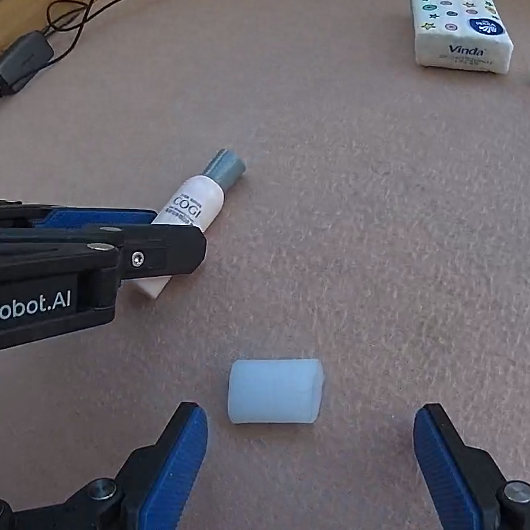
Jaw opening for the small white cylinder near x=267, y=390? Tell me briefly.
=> Maybe 2.1 cm.
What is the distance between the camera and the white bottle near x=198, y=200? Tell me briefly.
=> It's about 16.0 cm away.
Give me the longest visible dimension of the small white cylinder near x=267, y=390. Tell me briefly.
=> About 3.1 cm, I think.
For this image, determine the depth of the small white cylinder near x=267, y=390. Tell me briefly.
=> About 12.9 cm.
